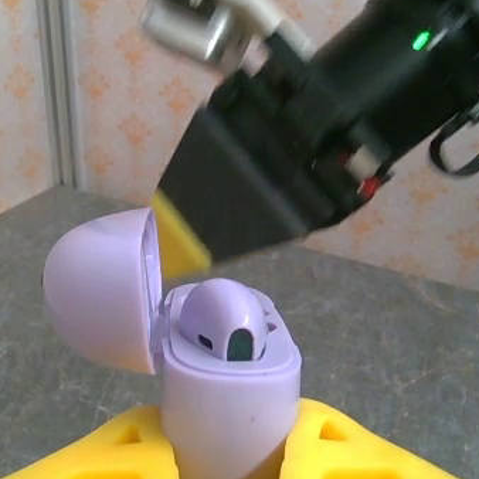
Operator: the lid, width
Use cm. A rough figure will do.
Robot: 2 cm
